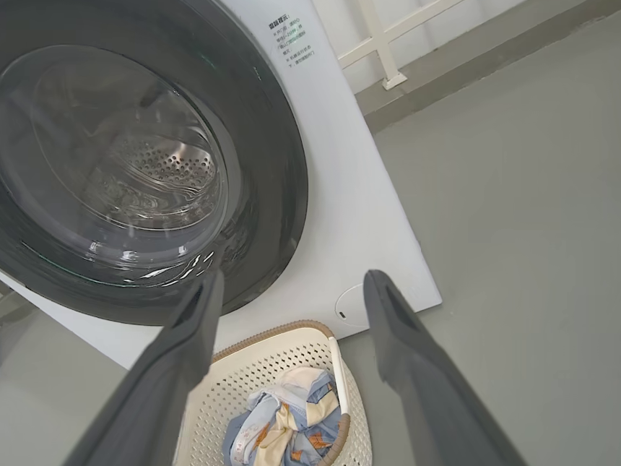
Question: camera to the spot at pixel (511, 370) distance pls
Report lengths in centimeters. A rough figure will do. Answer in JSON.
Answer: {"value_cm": 49}

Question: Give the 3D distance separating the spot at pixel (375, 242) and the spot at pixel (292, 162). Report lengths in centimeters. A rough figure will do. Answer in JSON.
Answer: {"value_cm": 19}

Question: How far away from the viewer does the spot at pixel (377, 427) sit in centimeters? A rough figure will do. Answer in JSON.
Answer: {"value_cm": 52}

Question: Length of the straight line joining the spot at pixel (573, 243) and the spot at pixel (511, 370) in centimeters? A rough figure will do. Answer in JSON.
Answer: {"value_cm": 23}

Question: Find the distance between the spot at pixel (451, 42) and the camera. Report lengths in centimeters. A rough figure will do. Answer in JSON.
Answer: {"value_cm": 118}

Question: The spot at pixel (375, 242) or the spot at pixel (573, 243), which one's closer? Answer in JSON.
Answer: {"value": "spot at pixel (375, 242)"}

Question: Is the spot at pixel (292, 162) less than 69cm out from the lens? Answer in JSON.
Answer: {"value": true}

